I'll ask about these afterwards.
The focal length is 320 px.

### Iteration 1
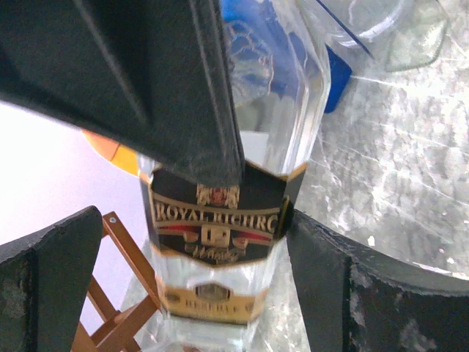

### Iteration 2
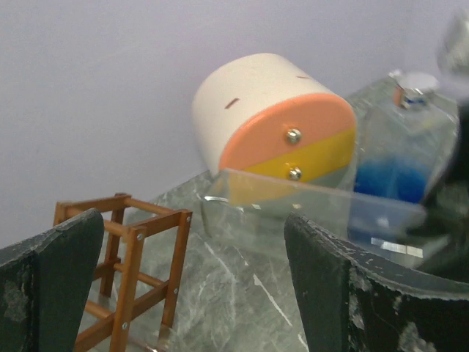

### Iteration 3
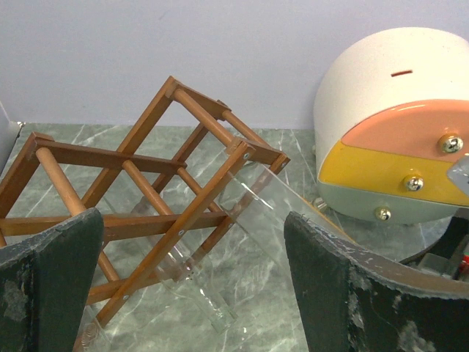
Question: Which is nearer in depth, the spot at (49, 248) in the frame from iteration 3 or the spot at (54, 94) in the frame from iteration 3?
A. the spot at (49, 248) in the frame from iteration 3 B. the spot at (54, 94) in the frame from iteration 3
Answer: A.


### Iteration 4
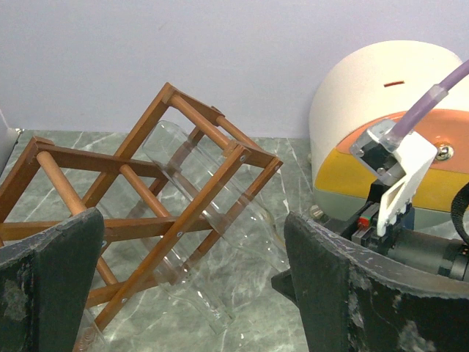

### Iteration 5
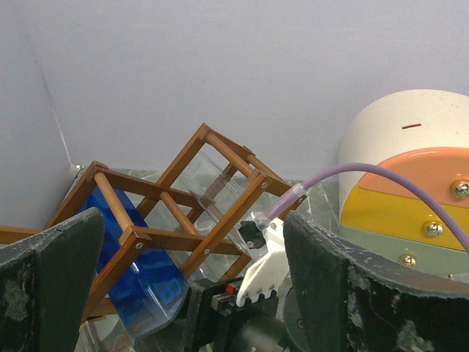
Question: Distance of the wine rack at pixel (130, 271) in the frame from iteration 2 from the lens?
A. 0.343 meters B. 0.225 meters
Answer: A.

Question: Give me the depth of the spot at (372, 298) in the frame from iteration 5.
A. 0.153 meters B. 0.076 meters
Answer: B.

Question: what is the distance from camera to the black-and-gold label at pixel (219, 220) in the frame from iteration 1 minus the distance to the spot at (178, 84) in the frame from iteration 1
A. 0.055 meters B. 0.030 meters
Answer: A.

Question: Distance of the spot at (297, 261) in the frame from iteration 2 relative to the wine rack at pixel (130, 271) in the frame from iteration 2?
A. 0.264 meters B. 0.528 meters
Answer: A.

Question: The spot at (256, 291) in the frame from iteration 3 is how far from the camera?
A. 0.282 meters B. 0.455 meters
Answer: B.

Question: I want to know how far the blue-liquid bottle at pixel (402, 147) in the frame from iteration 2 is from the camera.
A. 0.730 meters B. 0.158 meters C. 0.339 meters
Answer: C.

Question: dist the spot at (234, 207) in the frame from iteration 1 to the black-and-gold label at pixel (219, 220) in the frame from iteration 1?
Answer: 0.009 meters

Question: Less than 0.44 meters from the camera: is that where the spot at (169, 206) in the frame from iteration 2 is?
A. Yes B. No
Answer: B.

